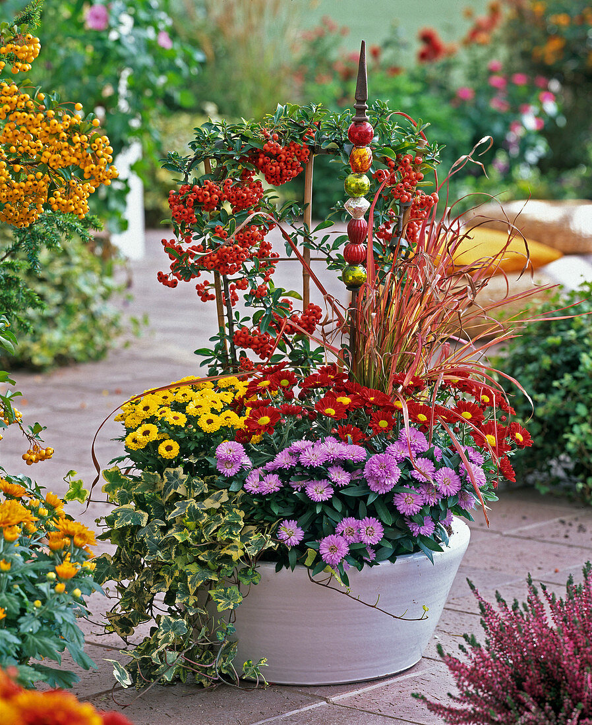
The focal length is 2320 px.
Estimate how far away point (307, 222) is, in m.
3.65
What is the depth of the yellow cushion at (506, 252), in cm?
565.8
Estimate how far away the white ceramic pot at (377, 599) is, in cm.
340.3
